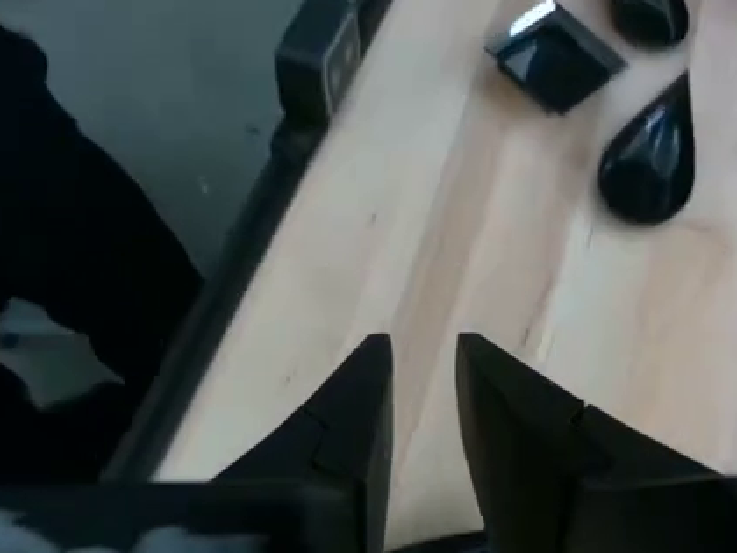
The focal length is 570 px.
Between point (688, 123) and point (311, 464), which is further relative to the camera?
point (688, 123)

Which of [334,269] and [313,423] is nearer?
[313,423]

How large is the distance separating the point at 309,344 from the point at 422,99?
0.153 m

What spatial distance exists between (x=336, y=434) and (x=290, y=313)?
20.7 centimetres

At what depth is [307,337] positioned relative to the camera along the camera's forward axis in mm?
268

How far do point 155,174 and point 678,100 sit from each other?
110.8cm

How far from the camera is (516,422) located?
2.91 inches

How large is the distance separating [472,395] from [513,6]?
0.327 metres

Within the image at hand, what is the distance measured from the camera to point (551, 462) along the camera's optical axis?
0.064m

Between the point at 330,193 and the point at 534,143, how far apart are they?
0.117 m

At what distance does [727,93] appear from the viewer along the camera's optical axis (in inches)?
13.20

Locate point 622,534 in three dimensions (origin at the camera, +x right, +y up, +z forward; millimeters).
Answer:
(23, -23, 50)

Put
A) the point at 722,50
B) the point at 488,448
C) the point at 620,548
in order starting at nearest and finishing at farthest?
the point at 620,548 → the point at 488,448 → the point at 722,50

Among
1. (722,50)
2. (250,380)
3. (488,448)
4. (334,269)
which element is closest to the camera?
(488,448)

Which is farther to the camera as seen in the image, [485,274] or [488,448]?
[485,274]

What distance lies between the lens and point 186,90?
1.302m

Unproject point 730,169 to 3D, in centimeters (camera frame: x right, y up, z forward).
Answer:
(20.4, 6.0, 31.6)

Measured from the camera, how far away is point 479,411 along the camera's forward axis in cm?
9.0

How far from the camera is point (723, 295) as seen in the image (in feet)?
0.941

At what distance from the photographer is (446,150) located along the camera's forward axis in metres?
0.309

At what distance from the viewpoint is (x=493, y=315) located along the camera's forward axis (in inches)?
10.90

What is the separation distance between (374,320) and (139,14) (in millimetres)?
1400

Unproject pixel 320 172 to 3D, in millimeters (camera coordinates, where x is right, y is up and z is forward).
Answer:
(-25, 54, 299)
